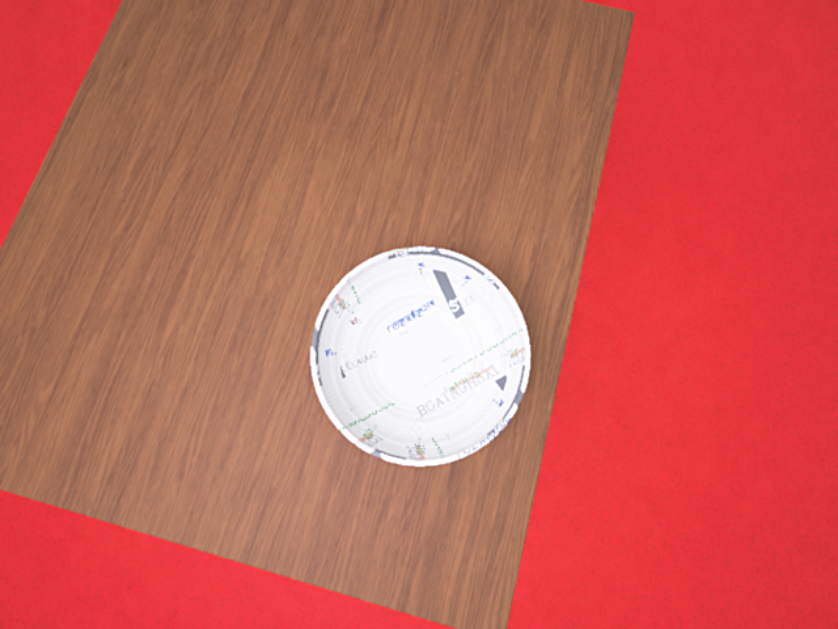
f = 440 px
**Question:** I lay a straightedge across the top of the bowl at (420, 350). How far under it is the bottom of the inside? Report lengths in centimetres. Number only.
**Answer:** 7.0

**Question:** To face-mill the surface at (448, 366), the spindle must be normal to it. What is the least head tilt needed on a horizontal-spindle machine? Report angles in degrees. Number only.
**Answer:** 90

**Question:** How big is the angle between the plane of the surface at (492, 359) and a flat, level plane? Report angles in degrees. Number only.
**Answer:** 40

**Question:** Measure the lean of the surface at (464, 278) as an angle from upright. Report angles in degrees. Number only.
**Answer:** 35

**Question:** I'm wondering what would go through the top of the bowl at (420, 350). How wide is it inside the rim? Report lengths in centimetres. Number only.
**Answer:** 23.8

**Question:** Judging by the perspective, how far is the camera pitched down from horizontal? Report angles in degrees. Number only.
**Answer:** 78

